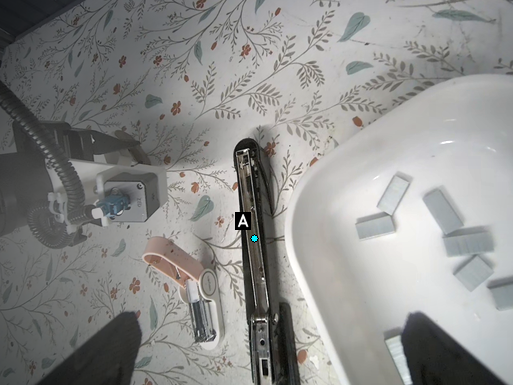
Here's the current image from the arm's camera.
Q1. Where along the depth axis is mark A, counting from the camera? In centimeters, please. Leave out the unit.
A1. 23.1

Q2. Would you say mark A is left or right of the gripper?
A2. left

